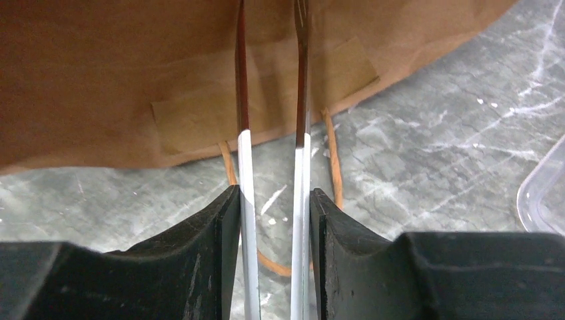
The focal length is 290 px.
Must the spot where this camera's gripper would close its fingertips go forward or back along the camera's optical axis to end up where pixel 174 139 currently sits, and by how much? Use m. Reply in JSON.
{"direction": "forward", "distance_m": 0.035}

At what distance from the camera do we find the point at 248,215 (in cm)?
12.0

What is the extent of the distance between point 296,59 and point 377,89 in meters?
0.060

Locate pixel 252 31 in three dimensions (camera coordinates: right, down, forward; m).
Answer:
(-0.025, -0.091, 0.206)

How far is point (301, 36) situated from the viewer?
20.8 cm

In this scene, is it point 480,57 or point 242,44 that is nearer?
point 242,44

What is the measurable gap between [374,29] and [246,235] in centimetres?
17.3

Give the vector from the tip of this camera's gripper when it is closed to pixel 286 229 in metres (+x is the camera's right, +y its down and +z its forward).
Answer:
(0.005, 0.027, 0.038)

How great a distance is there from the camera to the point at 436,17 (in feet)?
0.678

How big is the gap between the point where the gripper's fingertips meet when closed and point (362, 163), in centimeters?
7.8

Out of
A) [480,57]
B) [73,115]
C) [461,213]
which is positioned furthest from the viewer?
[480,57]

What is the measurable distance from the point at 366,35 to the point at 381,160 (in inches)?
3.55

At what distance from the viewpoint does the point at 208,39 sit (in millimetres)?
206

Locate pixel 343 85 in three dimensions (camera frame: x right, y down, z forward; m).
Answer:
(0.039, -0.051, 0.202)

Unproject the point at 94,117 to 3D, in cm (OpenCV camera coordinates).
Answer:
(-11.8, -2.5, 17.5)

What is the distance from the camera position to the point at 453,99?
213 mm

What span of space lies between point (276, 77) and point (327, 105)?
40 mm

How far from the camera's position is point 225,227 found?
0.306ft

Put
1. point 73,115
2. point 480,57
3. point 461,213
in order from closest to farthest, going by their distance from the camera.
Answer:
point 73,115 < point 461,213 < point 480,57

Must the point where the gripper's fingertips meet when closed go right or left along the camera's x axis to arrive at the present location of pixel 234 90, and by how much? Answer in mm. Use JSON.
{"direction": "left", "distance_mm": 31}

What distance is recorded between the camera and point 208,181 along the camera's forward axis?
0.635 ft

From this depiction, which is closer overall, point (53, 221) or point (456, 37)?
point (53, 221)

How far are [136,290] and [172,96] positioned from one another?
0.565 ft

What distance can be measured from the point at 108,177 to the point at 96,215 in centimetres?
2.5

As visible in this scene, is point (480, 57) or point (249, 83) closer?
point (249, 83)

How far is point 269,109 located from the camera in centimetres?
19.9

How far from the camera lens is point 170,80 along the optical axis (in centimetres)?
19.6
